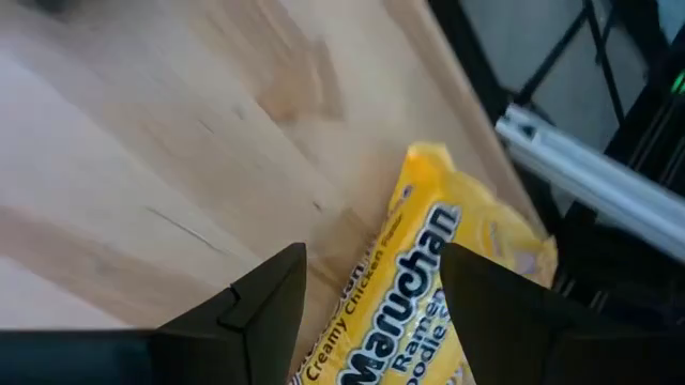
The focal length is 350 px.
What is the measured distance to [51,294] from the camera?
109 millimetres

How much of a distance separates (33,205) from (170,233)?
3.9cm

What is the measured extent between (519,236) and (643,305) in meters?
0.110

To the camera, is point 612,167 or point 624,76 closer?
point 612,167

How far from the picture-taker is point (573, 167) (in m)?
0.199

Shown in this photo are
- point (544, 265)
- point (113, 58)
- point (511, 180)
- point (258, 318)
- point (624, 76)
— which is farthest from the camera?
point (624, 76)

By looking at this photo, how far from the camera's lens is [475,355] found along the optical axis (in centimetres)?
8.5

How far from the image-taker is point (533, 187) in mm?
233

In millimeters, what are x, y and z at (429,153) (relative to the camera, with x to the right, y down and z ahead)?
(36, -18, 148)

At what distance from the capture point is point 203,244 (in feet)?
0.428

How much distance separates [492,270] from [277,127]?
0.095 metres

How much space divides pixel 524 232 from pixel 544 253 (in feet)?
0.064

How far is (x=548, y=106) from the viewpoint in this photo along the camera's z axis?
22.9 centimetres

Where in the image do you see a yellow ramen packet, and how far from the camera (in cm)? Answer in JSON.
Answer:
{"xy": [429, 280], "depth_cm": 14.0}

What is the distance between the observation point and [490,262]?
0.090m

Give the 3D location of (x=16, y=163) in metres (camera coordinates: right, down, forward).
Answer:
(-0.096, -0.010, 0.100)

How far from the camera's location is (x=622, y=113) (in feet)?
0.935

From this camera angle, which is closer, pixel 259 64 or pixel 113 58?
pixel 113 58
